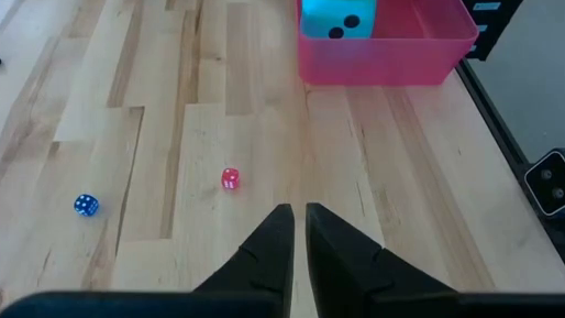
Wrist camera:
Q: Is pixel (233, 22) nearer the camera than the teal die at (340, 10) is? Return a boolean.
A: false
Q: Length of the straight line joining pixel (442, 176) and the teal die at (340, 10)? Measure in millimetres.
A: 198 millimetres
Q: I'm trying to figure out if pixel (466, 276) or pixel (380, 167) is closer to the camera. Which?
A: pixel (466, 276)
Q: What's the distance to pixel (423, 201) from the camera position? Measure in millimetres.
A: 326 millimetres
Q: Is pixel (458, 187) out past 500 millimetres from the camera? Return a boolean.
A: false
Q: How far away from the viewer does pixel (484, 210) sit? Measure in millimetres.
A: 323 millimetres
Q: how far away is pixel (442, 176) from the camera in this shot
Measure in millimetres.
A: 343 millimetres
